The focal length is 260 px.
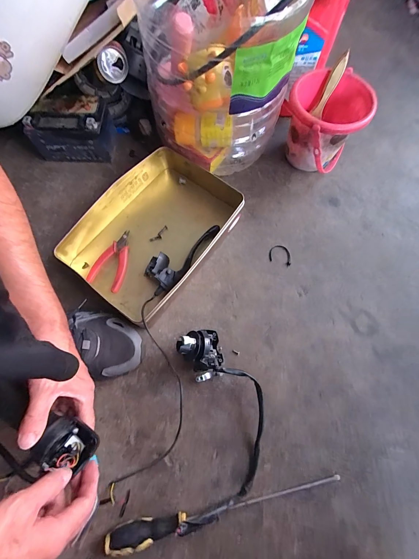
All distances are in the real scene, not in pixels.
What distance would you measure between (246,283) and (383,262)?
276mm

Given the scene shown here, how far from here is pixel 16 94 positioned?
44.0 centimetres

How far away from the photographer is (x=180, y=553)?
36.9 cm

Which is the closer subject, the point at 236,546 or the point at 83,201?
the point at 236,546

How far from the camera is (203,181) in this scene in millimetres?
538

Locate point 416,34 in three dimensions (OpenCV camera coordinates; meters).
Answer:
(0.621, -0.734, 0.783)

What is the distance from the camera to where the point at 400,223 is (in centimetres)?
54.7

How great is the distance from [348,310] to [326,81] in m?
0.43

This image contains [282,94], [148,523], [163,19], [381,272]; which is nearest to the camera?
[163,19]

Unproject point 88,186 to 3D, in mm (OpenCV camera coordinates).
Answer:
(-261, -200, 562)

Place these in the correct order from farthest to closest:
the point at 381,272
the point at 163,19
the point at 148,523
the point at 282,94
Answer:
the point at 381,272 > the point at 282,94 > the point at 148,523 > the point at 163,19

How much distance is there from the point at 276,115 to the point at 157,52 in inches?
9.01

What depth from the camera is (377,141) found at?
61.4cm

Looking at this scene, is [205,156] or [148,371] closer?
[148,371]

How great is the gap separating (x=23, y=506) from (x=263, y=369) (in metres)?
0.34

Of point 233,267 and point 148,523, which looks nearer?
point 148,523

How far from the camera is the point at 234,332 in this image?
1.515ft

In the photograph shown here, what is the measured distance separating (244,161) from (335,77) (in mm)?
214

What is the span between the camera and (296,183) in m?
0.57

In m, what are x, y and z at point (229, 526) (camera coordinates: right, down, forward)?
(0.028, 0.357, 0.378)

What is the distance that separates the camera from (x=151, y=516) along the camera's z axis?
1.224 ft

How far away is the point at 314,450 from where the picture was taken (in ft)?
1.35

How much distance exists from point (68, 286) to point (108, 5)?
467mm
